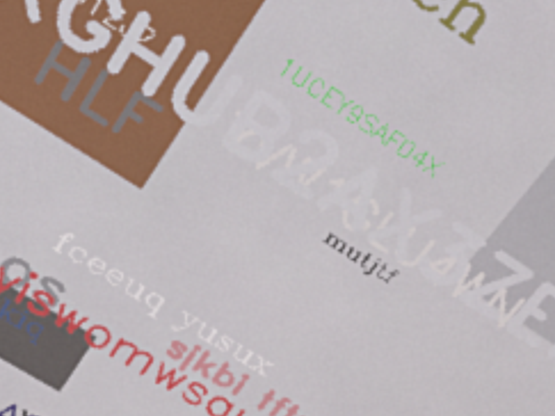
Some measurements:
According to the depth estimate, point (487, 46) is 17.0 cm from the camera.
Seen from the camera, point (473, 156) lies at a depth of 17.9 cm.
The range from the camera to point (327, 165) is 18.3 cm.
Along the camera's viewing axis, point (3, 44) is 18.1 cm out.
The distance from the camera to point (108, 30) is 17.8 cm.
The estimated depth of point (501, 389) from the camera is 19.7 cm.
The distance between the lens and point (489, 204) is 18.2 cm.
